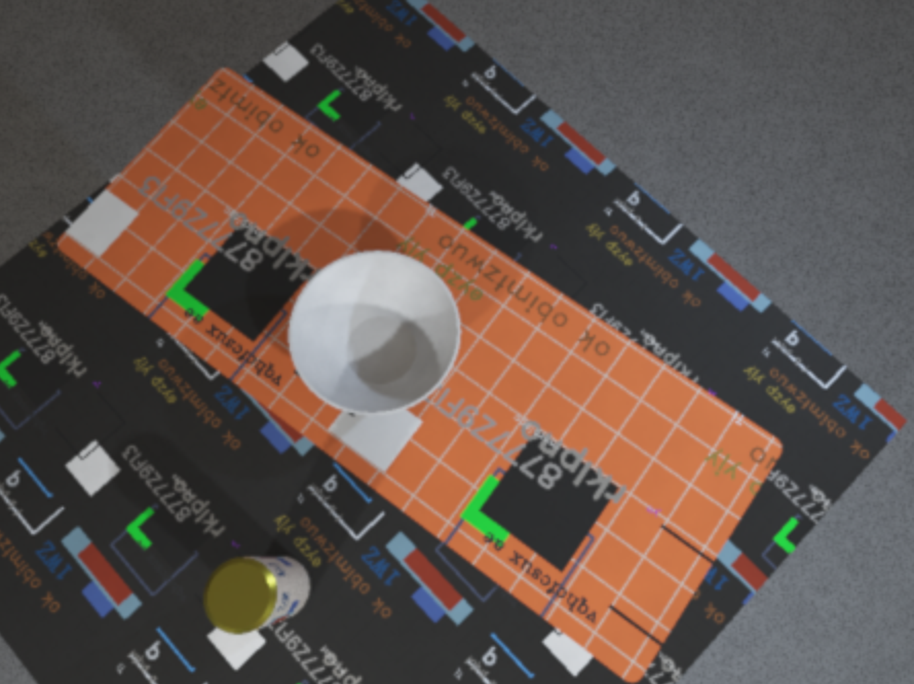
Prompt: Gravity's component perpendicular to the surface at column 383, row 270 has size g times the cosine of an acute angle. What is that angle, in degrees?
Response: 60°

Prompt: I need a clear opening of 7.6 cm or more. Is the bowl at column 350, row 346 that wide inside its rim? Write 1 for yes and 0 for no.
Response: 1

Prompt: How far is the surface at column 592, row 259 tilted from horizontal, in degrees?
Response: 0°

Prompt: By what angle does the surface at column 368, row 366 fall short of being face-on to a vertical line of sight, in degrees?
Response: 1°

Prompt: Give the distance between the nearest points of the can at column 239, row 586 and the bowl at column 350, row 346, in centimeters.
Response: 13.2 cm

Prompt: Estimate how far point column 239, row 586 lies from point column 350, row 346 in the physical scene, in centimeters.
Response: 25.8 cm

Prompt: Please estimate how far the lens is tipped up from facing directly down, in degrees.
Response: 16°

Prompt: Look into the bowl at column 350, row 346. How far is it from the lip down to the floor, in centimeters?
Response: 6.1 cm

